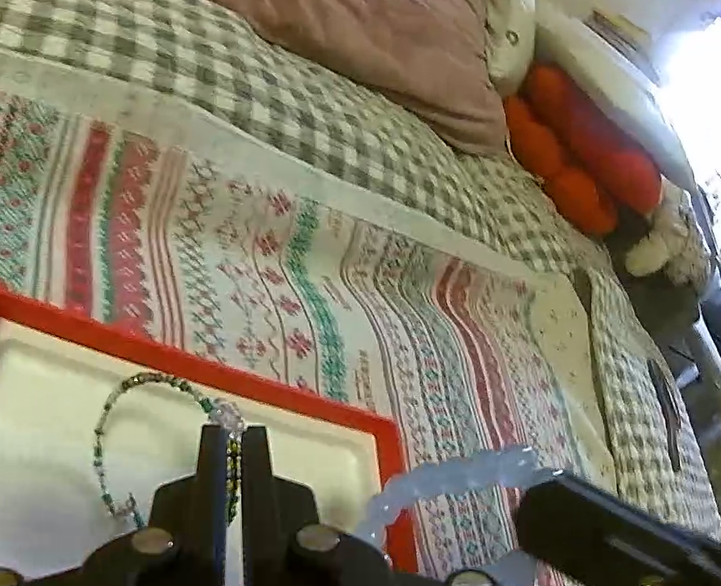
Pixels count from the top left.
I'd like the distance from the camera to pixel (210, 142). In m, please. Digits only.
0.287

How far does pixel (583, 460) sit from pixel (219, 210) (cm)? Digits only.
42.2

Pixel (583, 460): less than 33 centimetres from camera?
no

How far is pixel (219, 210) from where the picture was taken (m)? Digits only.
0.294

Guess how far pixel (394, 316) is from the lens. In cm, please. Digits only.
36.1

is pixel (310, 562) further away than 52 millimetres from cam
yes

